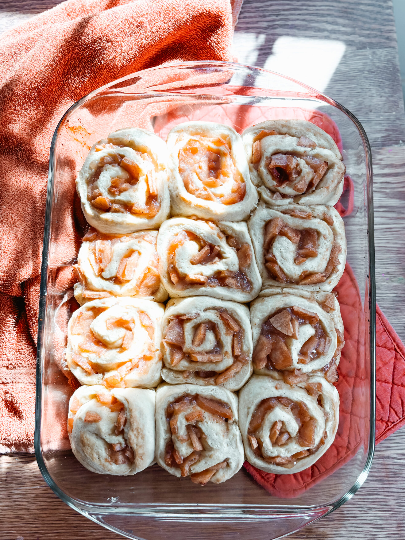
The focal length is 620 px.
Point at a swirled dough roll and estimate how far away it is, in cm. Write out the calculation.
Location: (126, 182)
Edge pixels: (112, 233), (140, 129)
Size in the image = sqrt((140 - 112)**2 + (233 - 129)**2) = 108 px
Physical size ~ 8.1 cm
Distance = focal length * physical size / size in the image = 620 * 8.1 / 108 = 46.5 cm
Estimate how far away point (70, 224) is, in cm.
49.7
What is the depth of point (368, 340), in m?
0.485
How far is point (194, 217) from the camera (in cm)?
47.1
